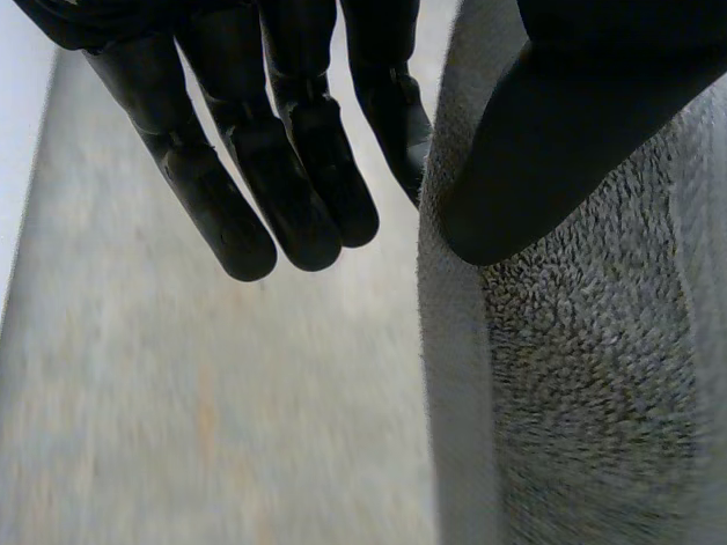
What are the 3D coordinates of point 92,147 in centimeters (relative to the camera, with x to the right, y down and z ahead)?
(-40.9, -18.8, 68.0)

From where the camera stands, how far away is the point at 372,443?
0.486 m

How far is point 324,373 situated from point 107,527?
26.1 centimetres

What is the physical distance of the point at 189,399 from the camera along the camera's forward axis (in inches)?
19.87

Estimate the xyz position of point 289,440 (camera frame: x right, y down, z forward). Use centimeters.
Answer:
(-7.9, 18.0, 48.6)

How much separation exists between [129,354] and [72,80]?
0.512 metres

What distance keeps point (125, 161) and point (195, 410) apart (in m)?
0.396

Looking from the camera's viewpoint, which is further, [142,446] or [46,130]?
[46,130]

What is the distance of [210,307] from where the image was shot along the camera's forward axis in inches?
22.04

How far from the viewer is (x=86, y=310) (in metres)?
0.554

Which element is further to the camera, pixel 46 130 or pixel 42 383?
pixel 46 130

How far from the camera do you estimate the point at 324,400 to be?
1.667 feet

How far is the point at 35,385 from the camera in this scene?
1.677 ft

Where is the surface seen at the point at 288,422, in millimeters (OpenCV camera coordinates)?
(-82, 165, 495)

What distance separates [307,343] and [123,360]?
214 mm

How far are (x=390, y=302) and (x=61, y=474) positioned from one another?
1.313 feet

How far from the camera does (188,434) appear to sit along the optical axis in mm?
486

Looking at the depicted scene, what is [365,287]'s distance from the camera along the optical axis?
22.60 inches

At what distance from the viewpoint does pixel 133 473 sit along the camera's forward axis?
1.529ft

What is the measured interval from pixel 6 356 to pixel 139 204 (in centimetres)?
24.5

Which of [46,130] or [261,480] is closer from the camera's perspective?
[261,480]
